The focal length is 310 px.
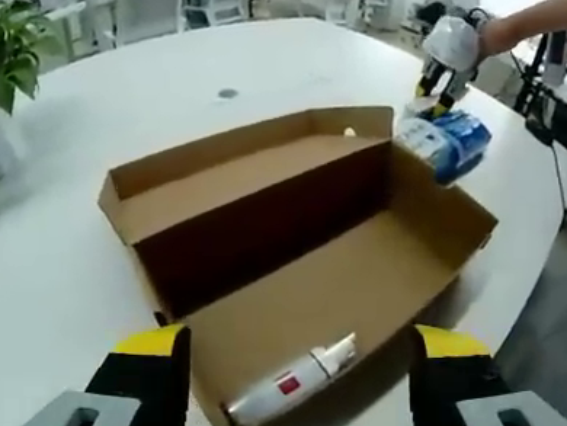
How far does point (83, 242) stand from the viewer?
1.018 feet

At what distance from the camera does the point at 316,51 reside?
0.785m

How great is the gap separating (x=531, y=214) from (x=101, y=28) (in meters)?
2.605

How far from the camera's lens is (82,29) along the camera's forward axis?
7.418ft

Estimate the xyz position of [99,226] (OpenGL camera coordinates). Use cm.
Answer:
(-22.4, -1.8, -32.9)

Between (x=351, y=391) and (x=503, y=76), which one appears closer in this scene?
(x=351, y=391)

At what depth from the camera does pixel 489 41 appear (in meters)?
0.331

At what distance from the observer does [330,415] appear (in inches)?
8.37

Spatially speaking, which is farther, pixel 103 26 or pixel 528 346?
pixel 103 26

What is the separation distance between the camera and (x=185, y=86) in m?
0.589

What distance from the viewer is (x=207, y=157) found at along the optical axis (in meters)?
0.377

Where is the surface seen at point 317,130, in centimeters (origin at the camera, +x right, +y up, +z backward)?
(4.9, 11.9, -43.2)

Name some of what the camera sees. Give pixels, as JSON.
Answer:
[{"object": "round white table", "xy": [31, 285]}]

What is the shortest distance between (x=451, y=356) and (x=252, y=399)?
165mm

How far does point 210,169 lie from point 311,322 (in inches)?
8.67

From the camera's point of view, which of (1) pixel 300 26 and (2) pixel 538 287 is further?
(1) pixel 300 26

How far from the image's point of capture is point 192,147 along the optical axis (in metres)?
0.363

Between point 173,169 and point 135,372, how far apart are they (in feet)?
1.023
